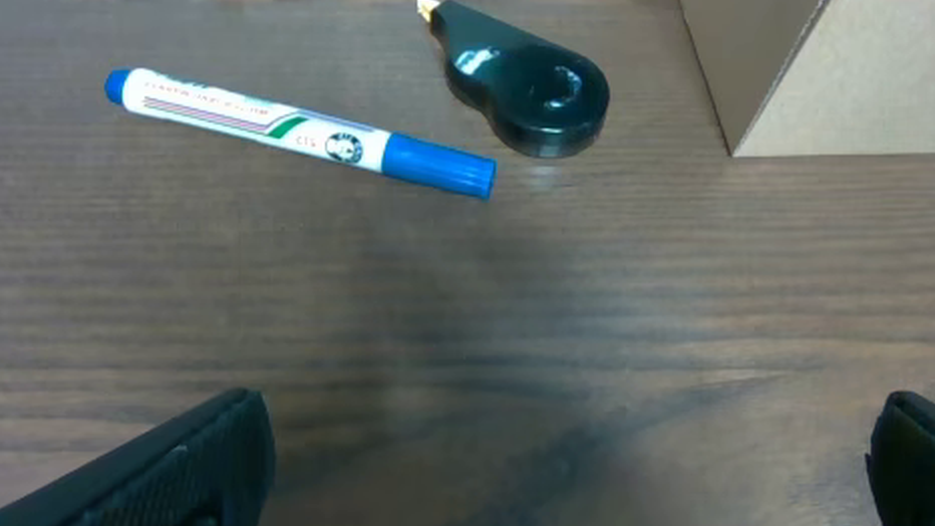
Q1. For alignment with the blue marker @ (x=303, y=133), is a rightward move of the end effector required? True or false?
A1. false

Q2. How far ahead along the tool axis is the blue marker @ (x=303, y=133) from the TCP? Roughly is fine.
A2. 6 in

